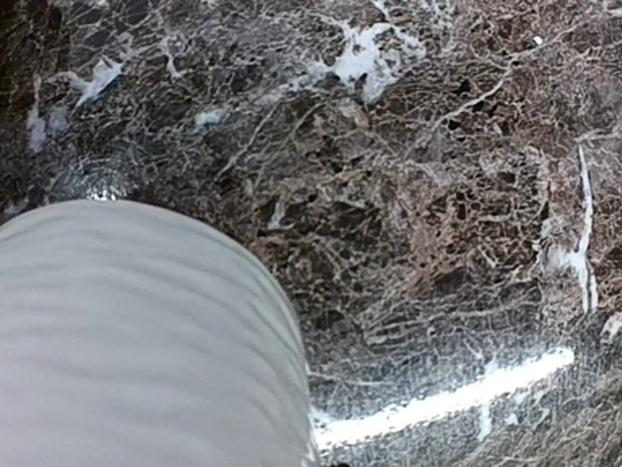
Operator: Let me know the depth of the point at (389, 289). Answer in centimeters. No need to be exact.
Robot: In this image, the depth of the point at (389, 289) is roughly 16 cm.
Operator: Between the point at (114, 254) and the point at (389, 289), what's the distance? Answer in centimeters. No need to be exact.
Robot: A string stretched from the point at (114, 254) to the point at (389, 289) would measure 11 cm.
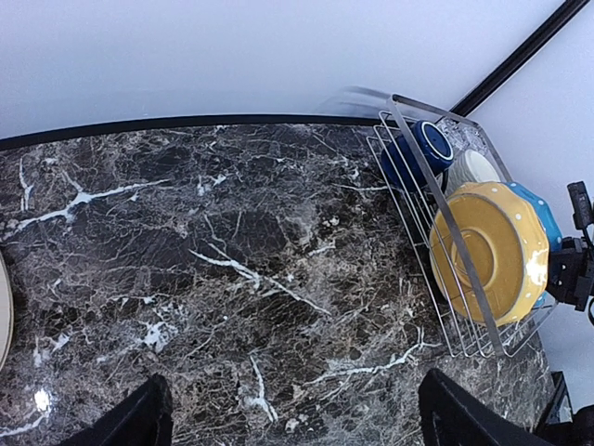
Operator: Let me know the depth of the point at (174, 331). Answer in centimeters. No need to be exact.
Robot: In this image, the depth of the point at (174, 331) is roughly 28 cm.
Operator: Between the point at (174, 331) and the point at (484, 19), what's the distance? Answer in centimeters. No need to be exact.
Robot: A string stretched from the point at (174, 331) to the point at (484, 19) would measure 67 cm.
